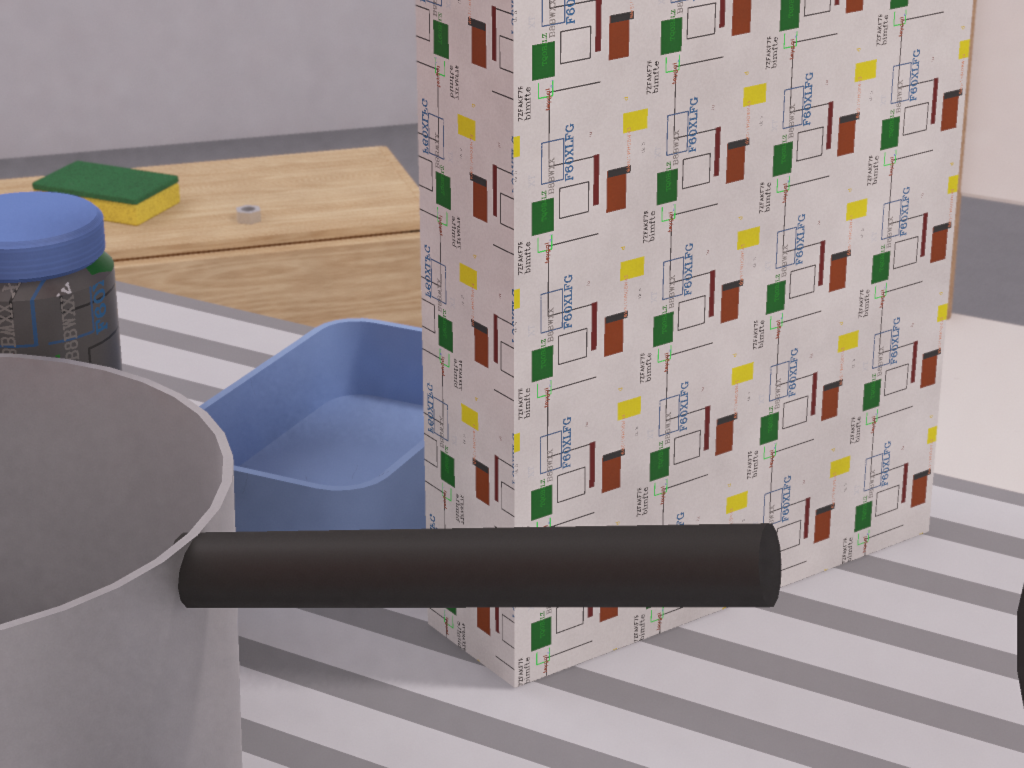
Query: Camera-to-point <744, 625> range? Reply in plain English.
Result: The depth of point <744, 625> is 80.4 cm.
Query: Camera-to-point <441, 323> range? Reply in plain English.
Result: The depth of point <441, 323> is 74.6 cm.
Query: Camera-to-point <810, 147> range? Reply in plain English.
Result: The depth of point <810, 147> is 76.1 cm.
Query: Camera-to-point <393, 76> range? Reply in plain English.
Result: The depth of point <393, 76> is 421.5 cm.
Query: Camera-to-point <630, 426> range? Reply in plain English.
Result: The depth of point <630, 426> is 75.4 cm.
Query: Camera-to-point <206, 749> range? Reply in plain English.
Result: The depth of point <206, 749> is 65.2 cm.
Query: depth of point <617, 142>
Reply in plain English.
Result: The camera is separated from point <617, 142> by 70.9 cm.
